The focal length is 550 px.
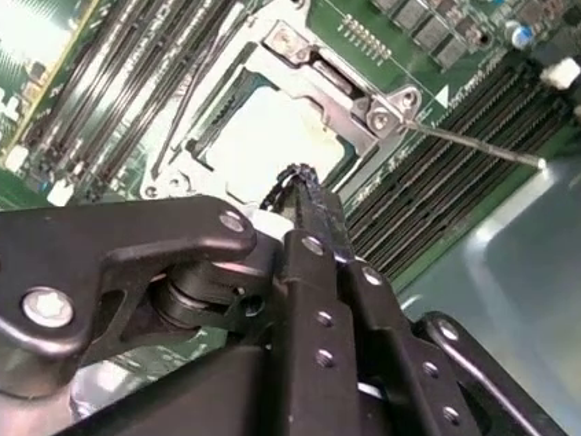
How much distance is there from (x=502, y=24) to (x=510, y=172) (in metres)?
0.059

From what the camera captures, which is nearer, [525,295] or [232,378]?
[232,378]

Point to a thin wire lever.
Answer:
[486,147]

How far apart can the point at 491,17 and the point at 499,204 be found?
77 mm

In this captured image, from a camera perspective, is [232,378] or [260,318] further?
[260,318]

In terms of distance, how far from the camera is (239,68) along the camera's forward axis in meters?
0.202

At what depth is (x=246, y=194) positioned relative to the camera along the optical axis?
0.223m

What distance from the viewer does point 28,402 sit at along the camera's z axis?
70 millimetres

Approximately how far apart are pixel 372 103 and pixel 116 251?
143 millimetres

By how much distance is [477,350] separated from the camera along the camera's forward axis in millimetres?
122

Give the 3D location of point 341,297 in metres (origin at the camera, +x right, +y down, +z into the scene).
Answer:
(0.011, 0.018, 0.123)

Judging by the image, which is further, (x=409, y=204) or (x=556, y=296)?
(x=409, y=204)

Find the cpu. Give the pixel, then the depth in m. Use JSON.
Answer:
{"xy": [265, 142], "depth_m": 0.211}

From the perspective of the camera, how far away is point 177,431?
0.222 ft

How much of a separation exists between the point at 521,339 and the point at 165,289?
13.8 cm

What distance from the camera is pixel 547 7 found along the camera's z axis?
200 millimetres

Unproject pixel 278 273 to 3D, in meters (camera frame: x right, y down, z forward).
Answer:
(-0.003, 0.011, 0.112)

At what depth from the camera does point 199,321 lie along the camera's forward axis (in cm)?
11.3

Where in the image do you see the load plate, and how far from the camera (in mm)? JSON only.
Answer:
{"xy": [371, 106], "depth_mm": 209}

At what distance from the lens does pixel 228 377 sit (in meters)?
0.081
